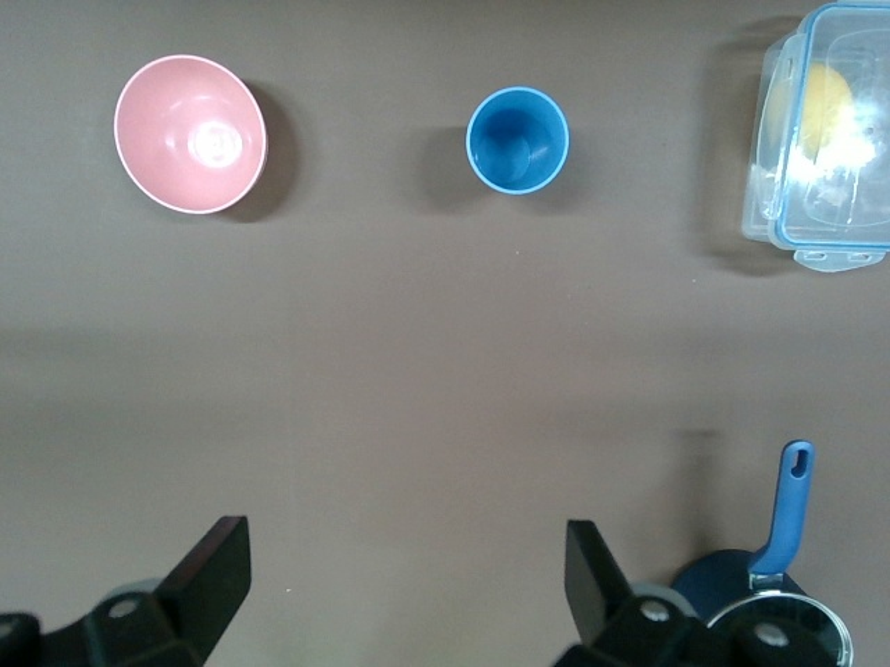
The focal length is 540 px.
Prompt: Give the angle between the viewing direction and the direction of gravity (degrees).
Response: 12 degrees

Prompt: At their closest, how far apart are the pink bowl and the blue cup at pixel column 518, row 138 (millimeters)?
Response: 186mm

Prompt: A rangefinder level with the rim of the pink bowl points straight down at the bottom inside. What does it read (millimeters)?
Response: 39mm

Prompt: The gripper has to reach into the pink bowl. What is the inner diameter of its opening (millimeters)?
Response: 124mm

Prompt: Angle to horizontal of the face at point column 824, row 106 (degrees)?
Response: 9 degrees

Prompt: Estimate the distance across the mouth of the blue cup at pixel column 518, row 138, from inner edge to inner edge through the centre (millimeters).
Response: 76mm

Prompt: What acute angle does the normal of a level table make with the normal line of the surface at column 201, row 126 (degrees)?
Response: 10 degrees

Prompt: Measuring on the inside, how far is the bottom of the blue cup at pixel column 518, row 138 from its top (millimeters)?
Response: 100mm

